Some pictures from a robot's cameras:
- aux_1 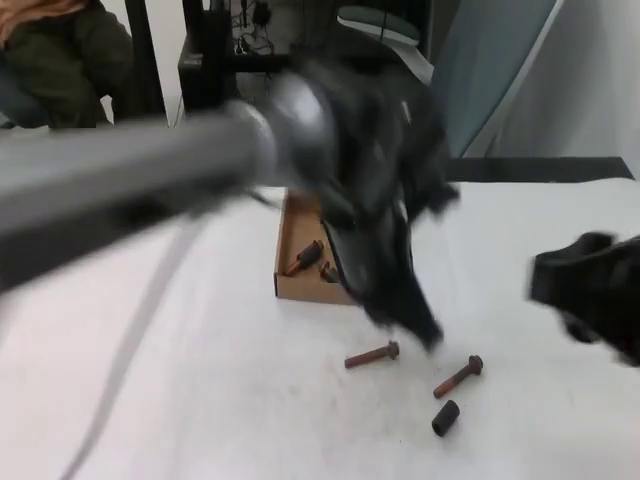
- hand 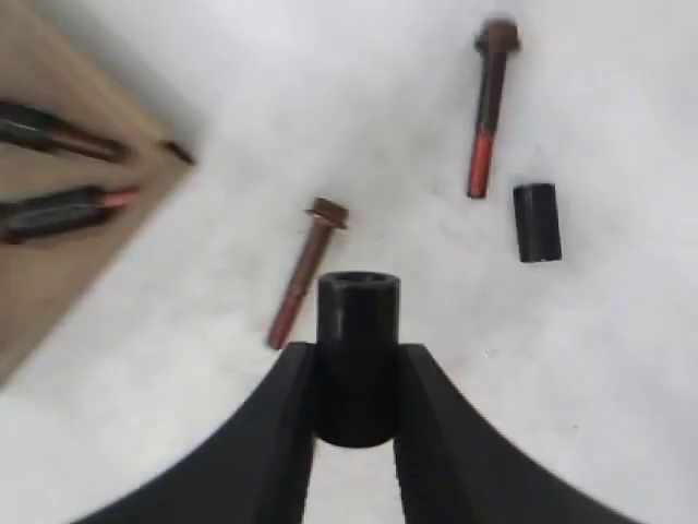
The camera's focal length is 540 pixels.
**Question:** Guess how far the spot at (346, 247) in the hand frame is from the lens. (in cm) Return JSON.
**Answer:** {"result_cm": 24}

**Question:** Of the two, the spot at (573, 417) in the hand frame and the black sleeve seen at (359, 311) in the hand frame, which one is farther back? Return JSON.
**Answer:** {"result": "spot at (573, 417) in the hand frame"}

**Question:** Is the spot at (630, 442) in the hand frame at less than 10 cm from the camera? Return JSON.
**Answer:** {"result": false}

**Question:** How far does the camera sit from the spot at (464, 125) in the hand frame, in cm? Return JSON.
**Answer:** {"result_cm": 24}

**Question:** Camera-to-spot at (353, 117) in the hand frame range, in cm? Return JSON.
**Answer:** {"result_cm": 24}

